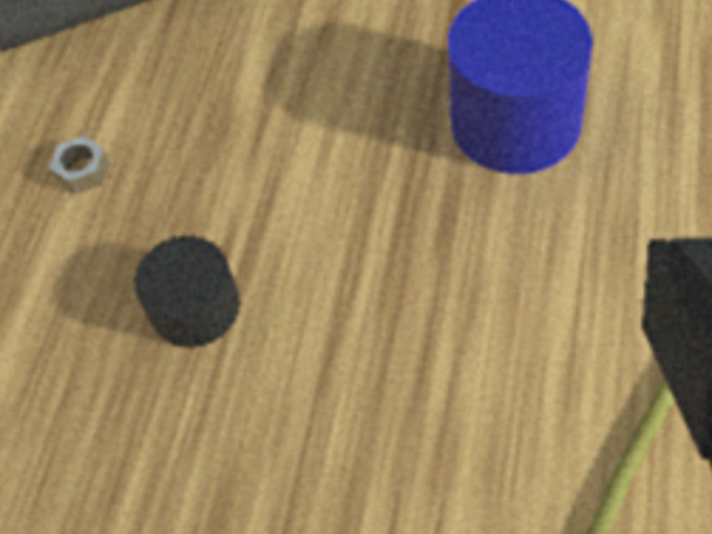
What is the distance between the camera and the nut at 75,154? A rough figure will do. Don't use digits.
three hundred millimetres
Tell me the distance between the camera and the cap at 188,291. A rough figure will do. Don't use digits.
two hundred sixty-one millimetres
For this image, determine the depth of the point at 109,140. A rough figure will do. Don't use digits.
three hundred five millimetres
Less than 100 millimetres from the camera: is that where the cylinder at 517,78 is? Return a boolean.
false
